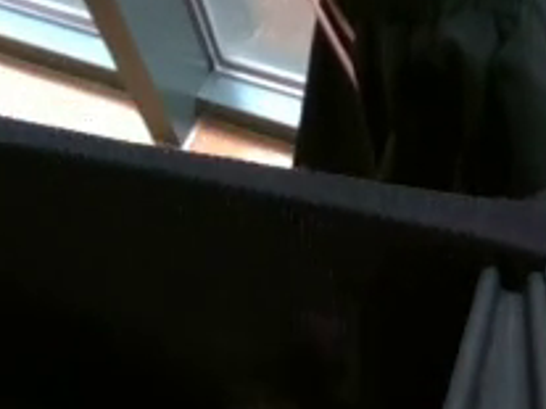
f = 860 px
Q1. how far away is pixel (251, 54) from the camera in this shot
Measure in m. Number only.
A1. 1.59

Q2. Checking: how far is pixel (125, 56) from my camera right now? Measure in m. Number only.
A2. 1.43

Q3. Range to pixel (288, 46)? Measure in m. Number only.
A3. 1.54

Q4. Kindly provide the distance between pixel (251, 54) and pixel (125, 56). Measure in m. Number only.
A4. 0.24

Q5. Checking: how far is pixel (196, 112) from my camera right now? Measure in m. Number only.
A5. 1.62

